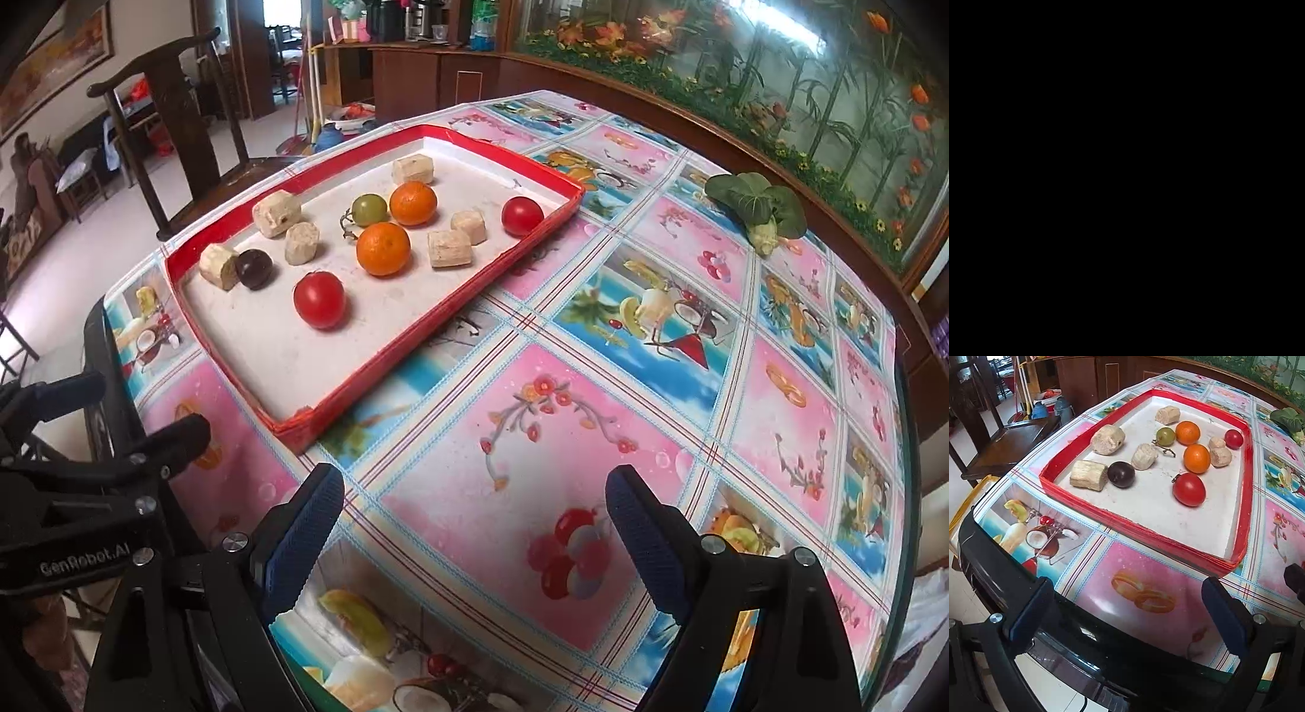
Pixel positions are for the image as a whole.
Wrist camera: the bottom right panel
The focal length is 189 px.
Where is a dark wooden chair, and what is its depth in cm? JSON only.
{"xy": [977, 437], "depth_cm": 60.5}
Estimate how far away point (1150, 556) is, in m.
0.158
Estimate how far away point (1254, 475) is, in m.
0.223
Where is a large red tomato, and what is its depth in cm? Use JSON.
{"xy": [1189, 489], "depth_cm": 16.5}
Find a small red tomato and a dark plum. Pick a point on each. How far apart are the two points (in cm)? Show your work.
Small red tomato: pixel (1233, 438), depth ≈ 23.0 cm
Dark plum: pixel (1121, 474), depth ≈ 17.8 cm
Offset across the image ≈ 18.5 cm
Depth offset = 23.0 - 17.8 = 5.2 cm
Distance = √(offset across the image² + depth offset²) = √(18.5² + 5.2²) = 19.2 cm
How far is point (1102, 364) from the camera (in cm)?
100.9
